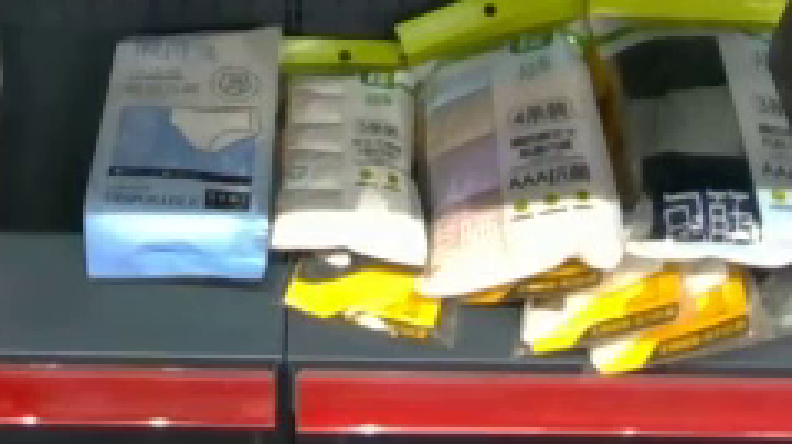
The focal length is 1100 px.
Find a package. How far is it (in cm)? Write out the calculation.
Position in the image: (177, 193)
Edge pixels: (97, 148), (269, 156)
Span in pixels = sqrt((269 - 97)**2 + (156 - 148)**2) = 172 px
Actual span ~ 11.4 cm
Depth = focal length * actual span / span in pixels = 1100 * 11.4 / 172 = 72.9 cm
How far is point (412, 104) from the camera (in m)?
0.774
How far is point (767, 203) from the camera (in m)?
0.636
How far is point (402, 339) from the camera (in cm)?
69.3
